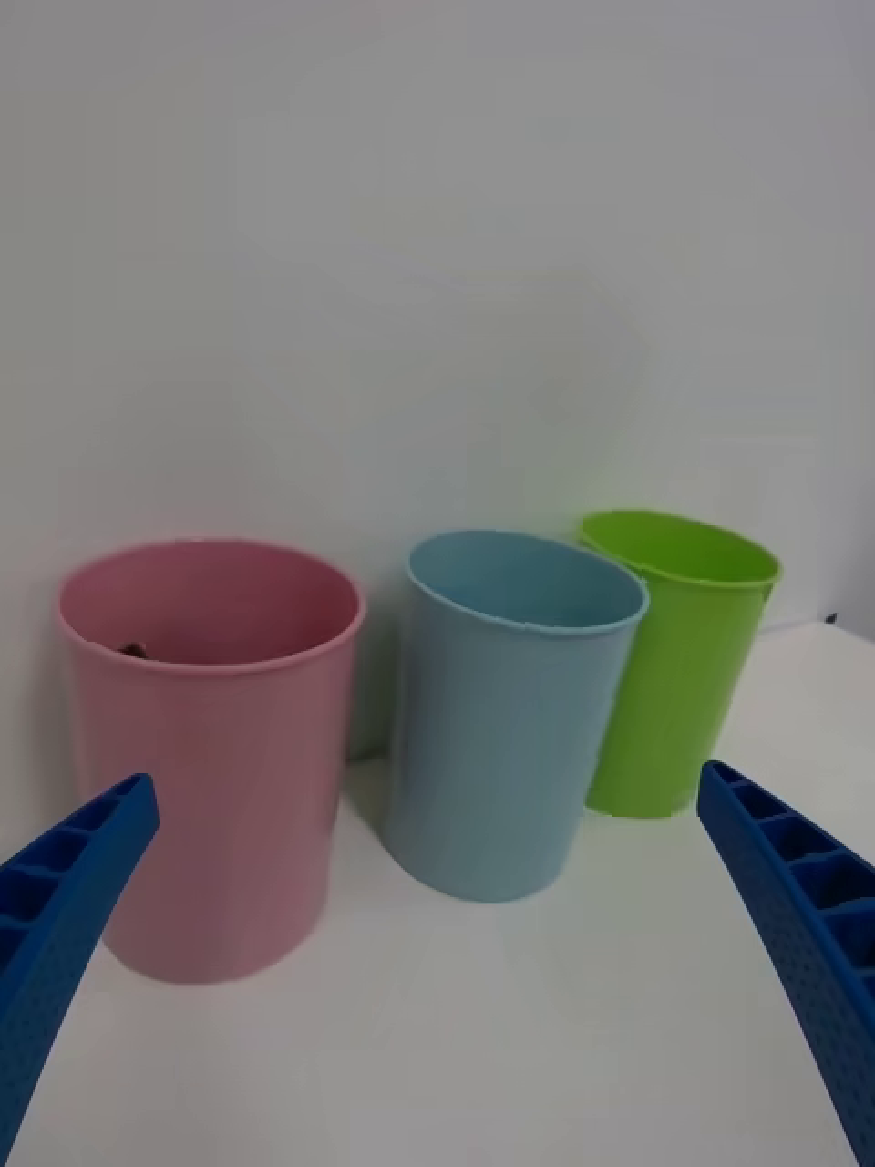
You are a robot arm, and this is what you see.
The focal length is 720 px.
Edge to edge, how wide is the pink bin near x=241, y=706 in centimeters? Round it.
14cm
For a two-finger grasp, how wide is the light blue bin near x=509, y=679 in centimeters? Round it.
14cm
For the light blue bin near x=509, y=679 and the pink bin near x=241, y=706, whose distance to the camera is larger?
the light blue bin
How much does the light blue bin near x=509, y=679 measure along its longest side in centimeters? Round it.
26cm
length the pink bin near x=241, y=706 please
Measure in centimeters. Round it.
27cm
